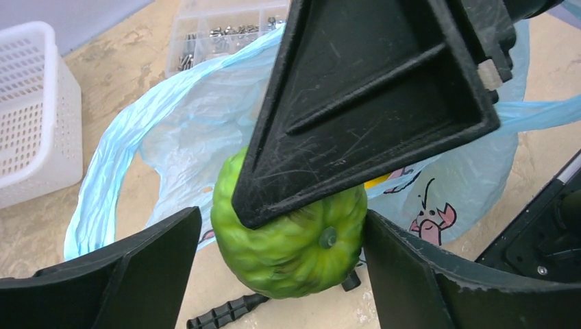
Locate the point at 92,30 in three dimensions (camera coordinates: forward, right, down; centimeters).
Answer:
(57.4, -39.9, -26.9)

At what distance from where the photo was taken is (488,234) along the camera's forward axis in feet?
1.146

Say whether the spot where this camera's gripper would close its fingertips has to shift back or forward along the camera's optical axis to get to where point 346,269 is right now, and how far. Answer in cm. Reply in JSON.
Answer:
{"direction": "back", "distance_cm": 2.9}

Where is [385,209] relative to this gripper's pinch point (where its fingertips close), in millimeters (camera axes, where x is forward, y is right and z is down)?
(104, 85, 12)

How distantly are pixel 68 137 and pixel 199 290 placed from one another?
0.283m

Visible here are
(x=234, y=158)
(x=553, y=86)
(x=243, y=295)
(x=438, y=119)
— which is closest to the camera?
(x=438, y=119)

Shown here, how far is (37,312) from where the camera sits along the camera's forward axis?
0.178 feet

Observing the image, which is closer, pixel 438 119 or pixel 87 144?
pixel 438 119

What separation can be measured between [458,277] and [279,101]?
0.067 meters

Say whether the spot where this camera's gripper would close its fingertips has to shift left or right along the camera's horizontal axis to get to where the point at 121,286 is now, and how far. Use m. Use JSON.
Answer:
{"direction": "left", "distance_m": 0.040}

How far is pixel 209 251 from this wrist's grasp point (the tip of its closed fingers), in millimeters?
263

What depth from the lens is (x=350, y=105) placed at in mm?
86

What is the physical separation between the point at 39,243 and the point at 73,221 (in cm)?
32.2

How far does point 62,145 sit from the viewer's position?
1.273 feet

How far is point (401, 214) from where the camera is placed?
273 mm

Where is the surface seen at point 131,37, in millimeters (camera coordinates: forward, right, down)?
(547, -308, -243)

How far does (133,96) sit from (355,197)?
1.617 ft

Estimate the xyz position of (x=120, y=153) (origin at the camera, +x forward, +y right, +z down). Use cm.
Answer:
(21.1, -12.6, -1.0)

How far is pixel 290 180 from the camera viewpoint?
9.4 centimetres

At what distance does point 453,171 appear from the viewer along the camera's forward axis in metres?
0.270

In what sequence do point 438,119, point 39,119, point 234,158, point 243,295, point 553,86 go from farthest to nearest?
point 39,119 → point 553,86 → point 243,295 → point 234,158 → point 438,119

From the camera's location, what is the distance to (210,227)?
24.7 centimetres

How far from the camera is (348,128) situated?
88 millimetres

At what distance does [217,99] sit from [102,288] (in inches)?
8.22

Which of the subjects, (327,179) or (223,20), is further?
(223,20)

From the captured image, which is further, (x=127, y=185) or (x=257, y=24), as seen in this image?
(x=257, y=24)

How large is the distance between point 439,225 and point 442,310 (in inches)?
9.99
